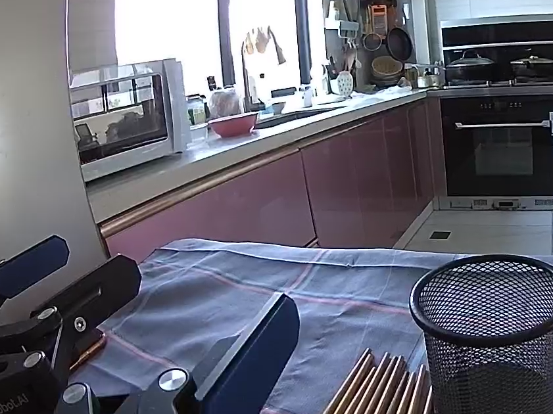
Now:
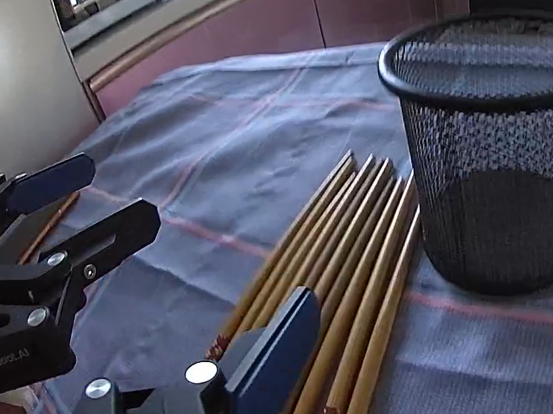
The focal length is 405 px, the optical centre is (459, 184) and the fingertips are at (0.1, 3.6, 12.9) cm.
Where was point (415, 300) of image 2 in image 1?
out of view
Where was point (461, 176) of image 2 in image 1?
[465, 369]
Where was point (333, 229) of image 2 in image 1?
[363, 411]
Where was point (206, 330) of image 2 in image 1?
out of view
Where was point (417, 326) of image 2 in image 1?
out of view
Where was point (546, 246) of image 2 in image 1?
out of view
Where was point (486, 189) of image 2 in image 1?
[484, 378]
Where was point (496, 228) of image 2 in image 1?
[491, 406]
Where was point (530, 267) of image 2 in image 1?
out of view
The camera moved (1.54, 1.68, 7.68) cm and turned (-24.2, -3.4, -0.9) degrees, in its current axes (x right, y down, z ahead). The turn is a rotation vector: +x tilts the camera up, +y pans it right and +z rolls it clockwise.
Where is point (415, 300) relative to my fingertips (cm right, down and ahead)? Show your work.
In image 1: out of view, so can't triangulate
Depth: about 17.2 cm
Right of the camera: about -1.9 cm
Down from the camera: about 5.1 cm
Offset = (right, down, depth) - fingertips = (-1.9, 5.1, 17.2) - (0.1, 3.6, 12.9) = (-2.0, 1.5, 4.3) cm
Between the fingers? no
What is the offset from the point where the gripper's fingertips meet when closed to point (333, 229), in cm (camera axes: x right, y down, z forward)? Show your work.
In image 1: (363, 411)
Lens distortion: too large to triangulate
Depth: about 20.6 cm
Right of the camera: about -6.7 cm
Down from the camera: about 2.4 cm
Offset = (right, down, depth) - fingertips = (-6.7, 2.4, 20.6) - (0.1, 3.6, 12.9) = (-6.8, -1.2, 7.7) cm
Between the fingers? no
